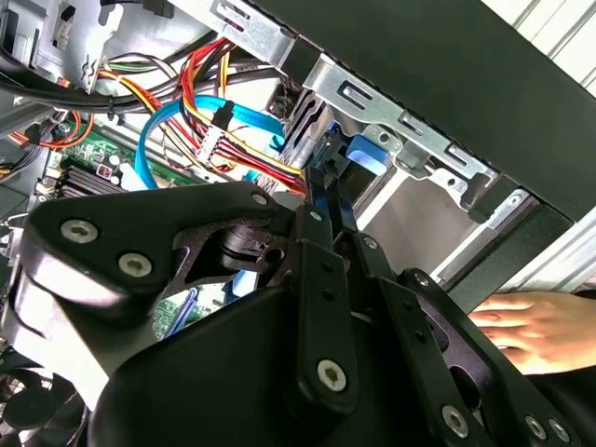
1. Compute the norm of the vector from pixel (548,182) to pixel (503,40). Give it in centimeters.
5.7
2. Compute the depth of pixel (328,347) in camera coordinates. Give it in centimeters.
7.0
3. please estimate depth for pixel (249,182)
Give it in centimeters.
11.5
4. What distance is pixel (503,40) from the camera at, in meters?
0.113
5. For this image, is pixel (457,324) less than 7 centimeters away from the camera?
Nope.
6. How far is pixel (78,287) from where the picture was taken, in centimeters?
6.6
